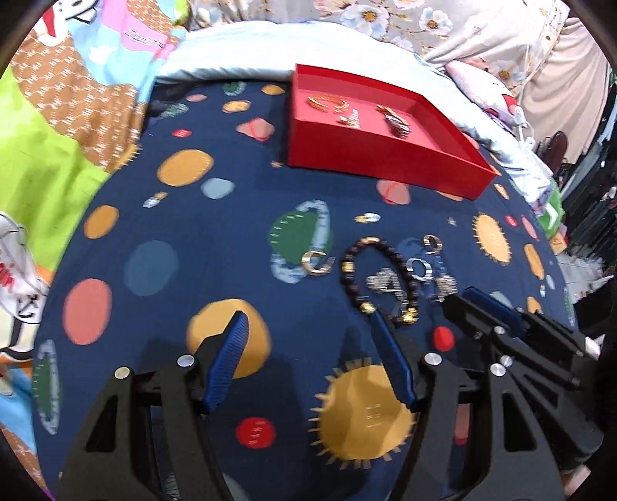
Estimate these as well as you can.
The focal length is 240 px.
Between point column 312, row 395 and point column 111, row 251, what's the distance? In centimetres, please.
16.9 centimetres

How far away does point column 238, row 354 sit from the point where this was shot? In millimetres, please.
98 millimetres

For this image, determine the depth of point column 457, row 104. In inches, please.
19.4 inches

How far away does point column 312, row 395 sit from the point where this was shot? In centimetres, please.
11.3 centimetres

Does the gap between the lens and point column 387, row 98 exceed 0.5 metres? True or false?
False

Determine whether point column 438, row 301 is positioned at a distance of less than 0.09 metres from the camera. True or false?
False

